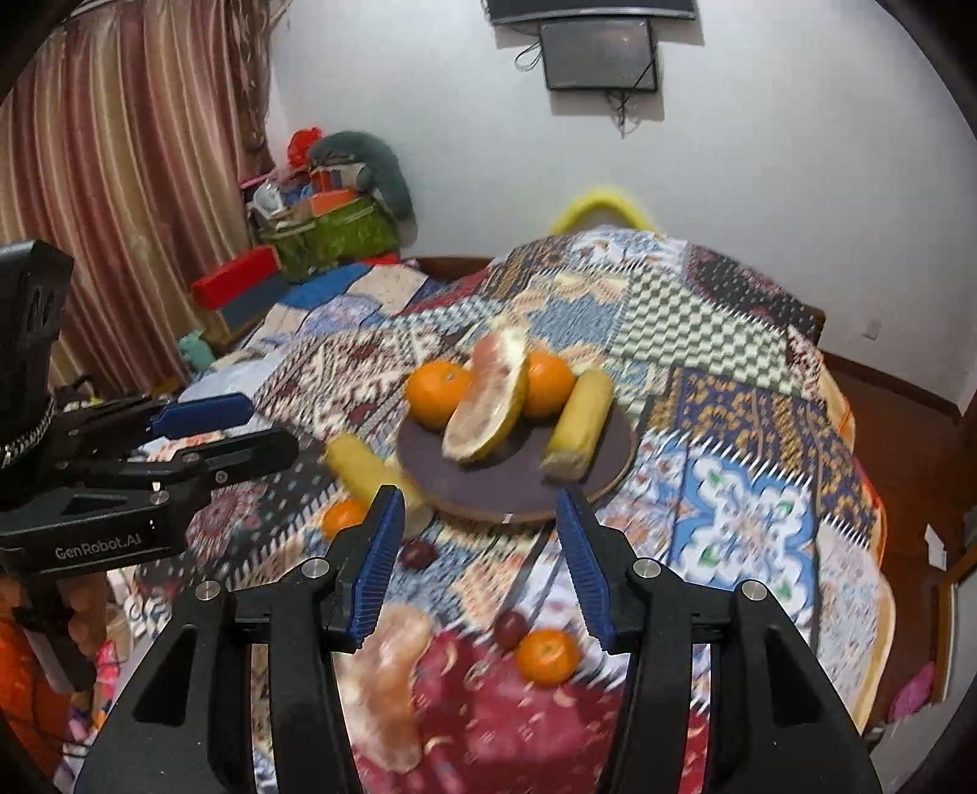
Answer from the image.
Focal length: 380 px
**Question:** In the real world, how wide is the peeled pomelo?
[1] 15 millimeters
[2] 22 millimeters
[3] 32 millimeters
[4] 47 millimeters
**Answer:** 4

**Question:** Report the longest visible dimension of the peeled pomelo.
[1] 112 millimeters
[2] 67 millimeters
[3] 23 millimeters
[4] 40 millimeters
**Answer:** 1

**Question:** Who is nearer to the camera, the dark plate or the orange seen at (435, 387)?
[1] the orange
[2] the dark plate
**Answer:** 2

